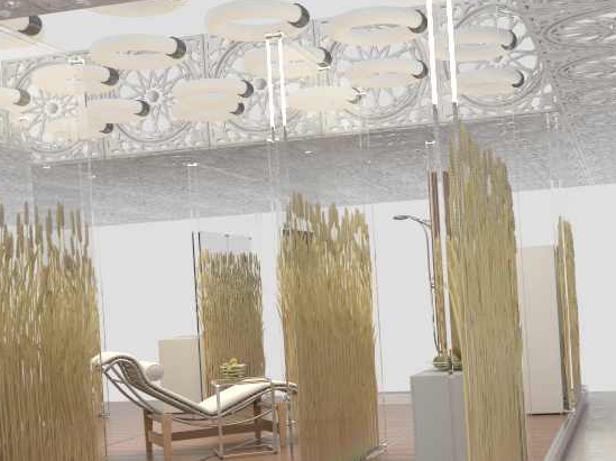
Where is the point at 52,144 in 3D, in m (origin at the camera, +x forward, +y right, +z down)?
(5.65, -1.40, -0.47)

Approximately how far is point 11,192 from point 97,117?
4.92 meters

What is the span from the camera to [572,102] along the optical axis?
9.09 m

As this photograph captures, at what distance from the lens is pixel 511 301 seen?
4.57m

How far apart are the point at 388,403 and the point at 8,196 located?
5.91m

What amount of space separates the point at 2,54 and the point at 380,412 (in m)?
3.48

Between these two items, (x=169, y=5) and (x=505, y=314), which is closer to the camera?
(x=505, y=314)

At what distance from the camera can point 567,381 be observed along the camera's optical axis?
8.63 m

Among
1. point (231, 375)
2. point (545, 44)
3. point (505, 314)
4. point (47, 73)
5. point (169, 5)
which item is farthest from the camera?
point (231, 375)

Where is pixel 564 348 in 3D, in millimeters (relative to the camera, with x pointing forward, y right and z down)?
(8629, 2275, 1040)

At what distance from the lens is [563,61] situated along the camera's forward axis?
743cm

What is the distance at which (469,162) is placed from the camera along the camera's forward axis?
365 centimetres

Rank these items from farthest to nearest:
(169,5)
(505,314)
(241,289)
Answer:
(241,289)
(169,5)
(505,314)

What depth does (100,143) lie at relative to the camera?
11188 mm

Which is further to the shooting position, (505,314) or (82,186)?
(82,186)

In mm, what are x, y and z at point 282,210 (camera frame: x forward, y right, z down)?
(5606, -141, -111)

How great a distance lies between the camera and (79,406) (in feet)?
18.6

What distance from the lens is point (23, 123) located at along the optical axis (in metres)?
5.41

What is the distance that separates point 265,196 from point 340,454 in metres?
9.86

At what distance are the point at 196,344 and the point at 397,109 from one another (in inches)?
127

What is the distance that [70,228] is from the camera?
5.75 meters

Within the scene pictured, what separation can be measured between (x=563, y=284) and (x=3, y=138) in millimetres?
4991

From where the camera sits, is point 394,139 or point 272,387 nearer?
point 272,387
